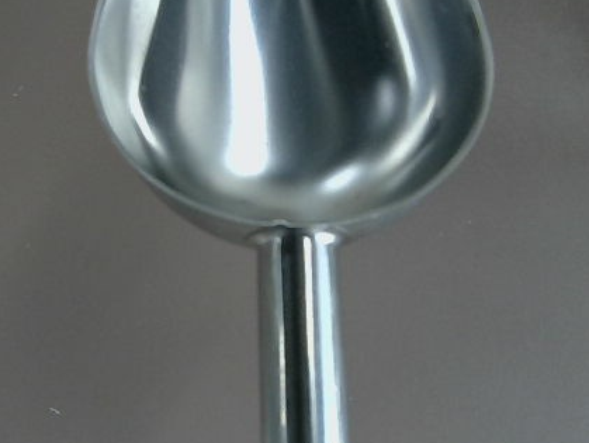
Tell me the distance from the viewpoint to the point at [394, 201].
(a) 62.8 centimeters
(b) 30.4 centimeters
(c) 14.7 centimeters
(d) 7.1 centimeters
c
Tell me the distance from the viewpoint to the point at [390, 308].
(a) 11.7 centimeters
(b) 35.5 centimeters
(c) 20.4 centimeters
(d) 6.7 centimeters
b
Tell me the distance from the viewpoint to the point at [287, 397].
(a) 5.7 centimeters
(b) 11.6 centimeters
b
